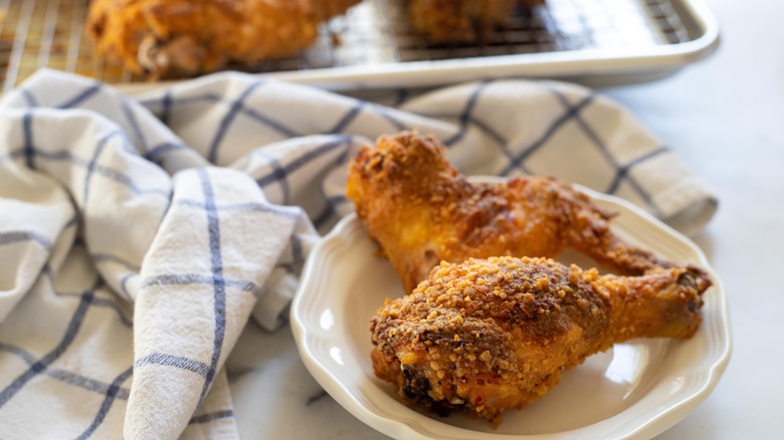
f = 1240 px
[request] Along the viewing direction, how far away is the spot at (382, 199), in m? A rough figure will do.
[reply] 0.51 m.
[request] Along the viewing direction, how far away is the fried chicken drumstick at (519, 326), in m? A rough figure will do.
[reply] 0.44 m.
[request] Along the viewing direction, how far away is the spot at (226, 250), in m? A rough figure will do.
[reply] 0.51 m.
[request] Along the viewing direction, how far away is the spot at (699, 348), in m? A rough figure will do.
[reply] 0.48 m.
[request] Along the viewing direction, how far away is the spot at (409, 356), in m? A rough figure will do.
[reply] 0.43 m.
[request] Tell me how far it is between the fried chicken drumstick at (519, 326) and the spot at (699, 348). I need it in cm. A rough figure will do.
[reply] Estimated: 9 cm.
